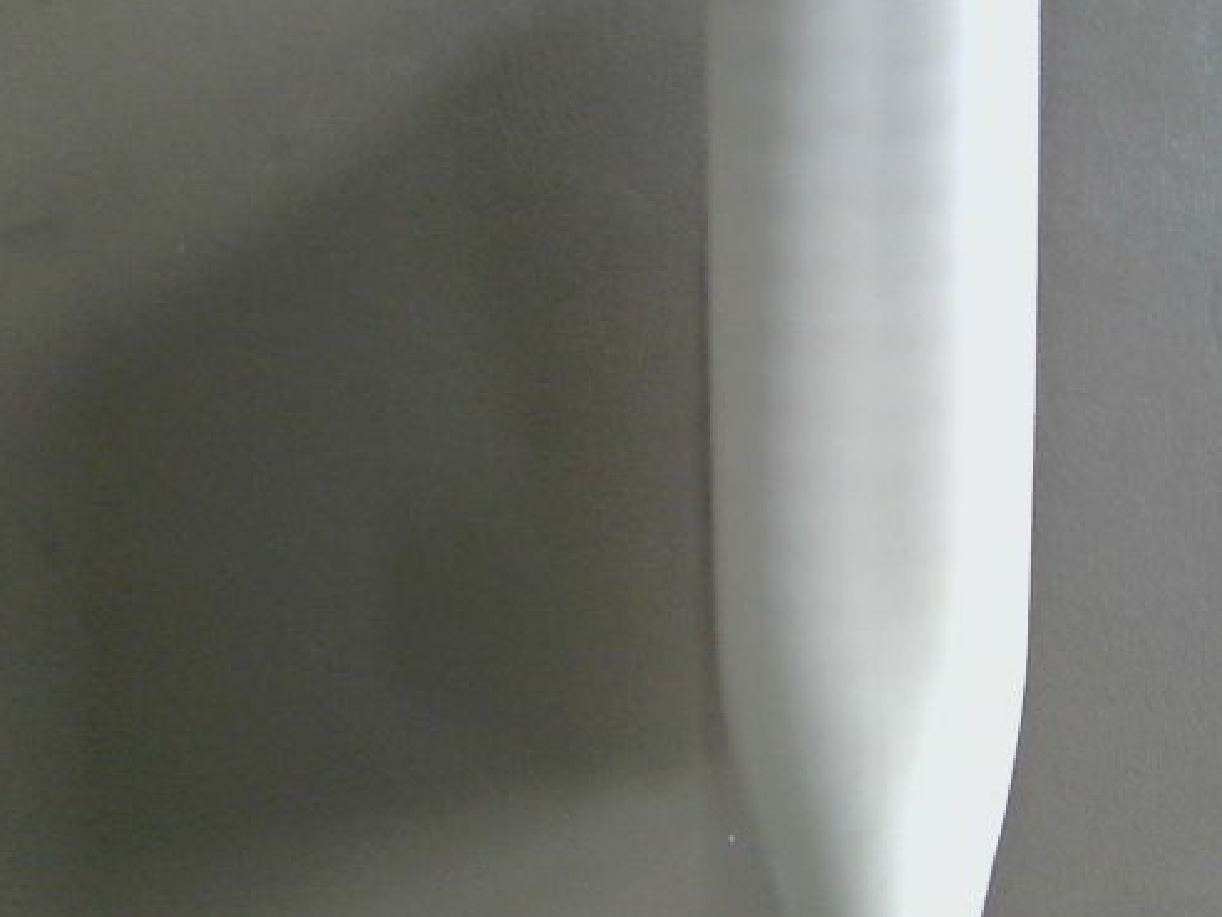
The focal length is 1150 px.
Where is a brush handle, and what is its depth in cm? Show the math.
Pixel: (875, 18)
Edge pixels: (714, 492), (1029, 492)
Size in the image = 1029 - 714 = 315 px
Real size ≈ 3.0 cm
Depth = focal length × real size / size in the image = 1150 × 3.0 / 315 = 11.0 cm
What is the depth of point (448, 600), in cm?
21.2
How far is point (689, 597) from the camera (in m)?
0.21
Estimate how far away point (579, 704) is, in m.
0.21
